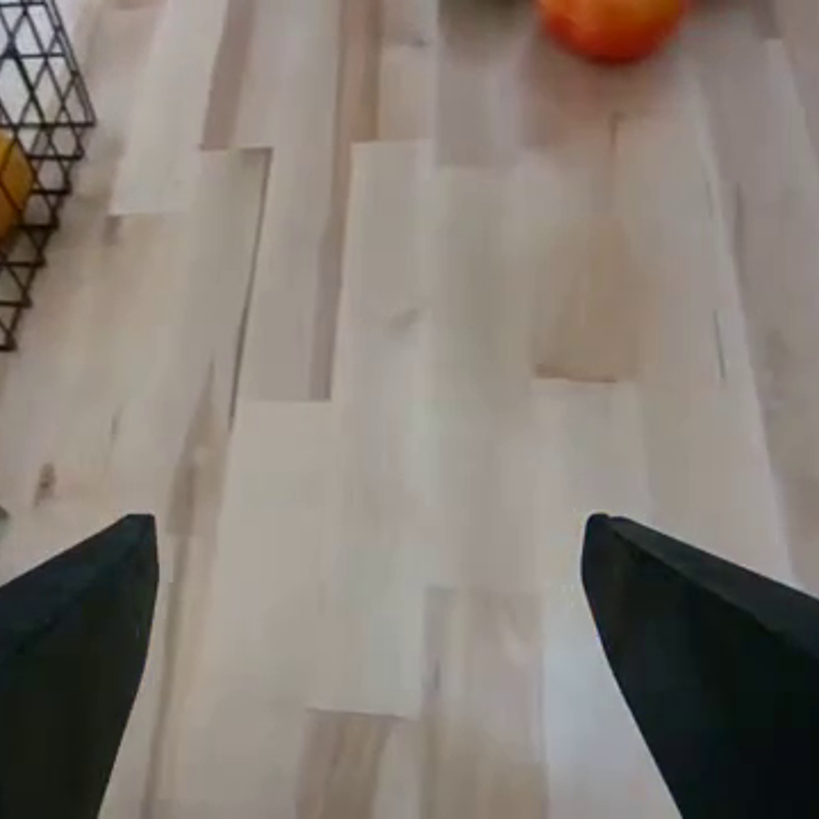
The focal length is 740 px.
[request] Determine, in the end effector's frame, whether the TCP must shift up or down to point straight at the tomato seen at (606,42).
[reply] Up
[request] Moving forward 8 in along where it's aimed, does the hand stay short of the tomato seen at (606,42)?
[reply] Yes
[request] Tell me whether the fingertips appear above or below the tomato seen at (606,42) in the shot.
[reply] Below
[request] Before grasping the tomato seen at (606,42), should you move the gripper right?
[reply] Yes
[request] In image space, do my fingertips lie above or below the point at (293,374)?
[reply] Below
